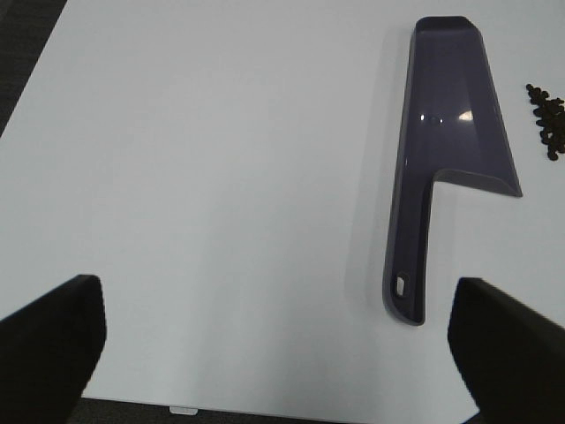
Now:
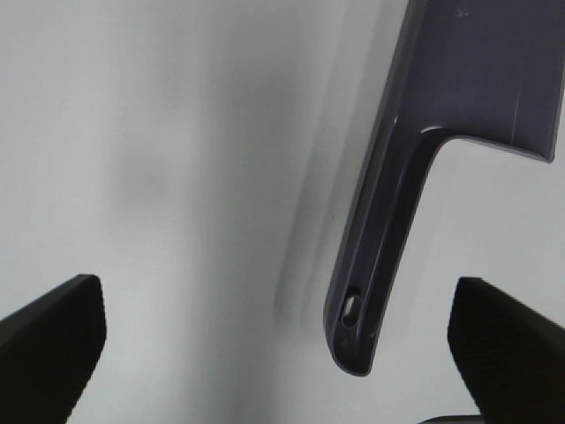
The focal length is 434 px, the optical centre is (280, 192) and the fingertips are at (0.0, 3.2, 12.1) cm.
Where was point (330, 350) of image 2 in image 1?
[390, 312]
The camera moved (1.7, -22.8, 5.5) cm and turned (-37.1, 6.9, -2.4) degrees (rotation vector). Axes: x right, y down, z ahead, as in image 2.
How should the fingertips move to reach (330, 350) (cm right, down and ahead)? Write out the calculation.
In image 1: (390, 312)
Lens distortion: small
Corrected for the turn = (390, 312) rotated by (37.1, -6.9, 2.4) degrees = (338, 24)
Parallax in y = 24 − 350 = -326 px
Pixels from centre = 24 − 192 = -168 px
Depth = (focal length × move down − pixels from centre × move ahead) / parallax = (434 × (-22.8) − (-168) × 5.5) / (-326) = (-9895.2 − (-924)) / (-326) = -8971.2 / (-326) = 27.5 cm
Right of the camera = (x − centre x) × depth / focal length = (330 − 280) × 27.5 / 434 = 3.2 cm
Down from the camera = (y − centre y) × depth / focal length = (350 − 192) × 27.5 / 434 = 10.0 cm
From the fingertips = (right, down, depth) − fingertips = (3.2, 10.0, 27.5) − (0.0, 3.2, 12.1) = (3.2, 6.8, 15.4) cm
Between the fingers? no
